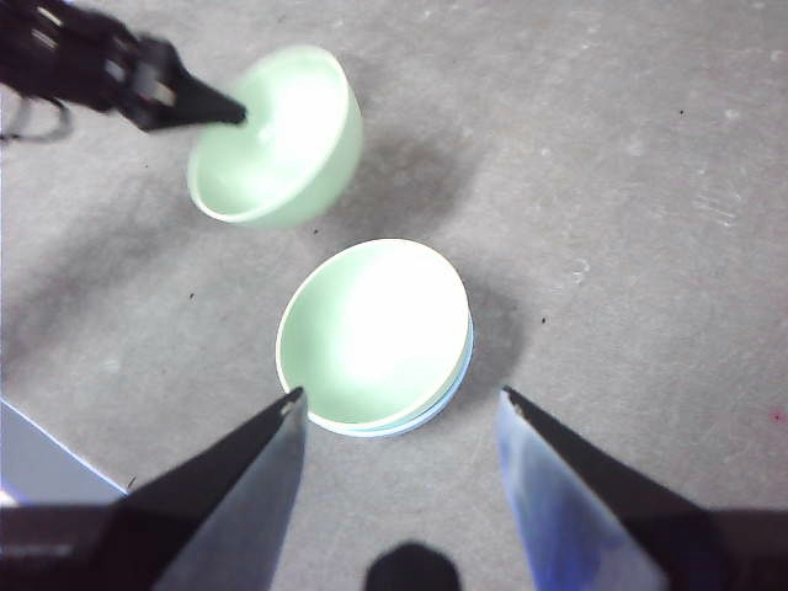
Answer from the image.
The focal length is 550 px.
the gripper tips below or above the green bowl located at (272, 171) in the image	below
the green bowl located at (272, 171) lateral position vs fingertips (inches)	left: 4.4
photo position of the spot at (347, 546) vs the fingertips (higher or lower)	lower
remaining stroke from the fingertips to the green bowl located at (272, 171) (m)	0.368
